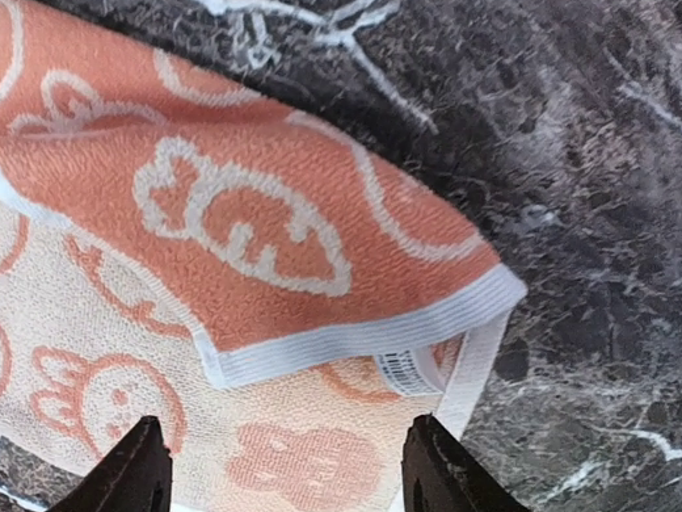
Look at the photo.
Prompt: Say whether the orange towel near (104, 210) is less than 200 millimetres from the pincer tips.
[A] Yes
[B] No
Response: [A] Yes

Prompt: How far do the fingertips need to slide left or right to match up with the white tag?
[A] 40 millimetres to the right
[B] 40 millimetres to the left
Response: [A] 40 millimetres to the right

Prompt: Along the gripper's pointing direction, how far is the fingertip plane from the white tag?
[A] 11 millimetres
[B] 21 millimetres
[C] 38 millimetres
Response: [C] 38 millimetres

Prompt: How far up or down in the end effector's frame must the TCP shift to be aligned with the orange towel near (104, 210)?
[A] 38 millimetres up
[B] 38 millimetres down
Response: [A] 38 millimetres up

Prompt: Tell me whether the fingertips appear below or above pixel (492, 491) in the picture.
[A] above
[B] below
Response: [A] above

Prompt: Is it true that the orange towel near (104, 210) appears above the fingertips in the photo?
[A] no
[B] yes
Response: [B] yes

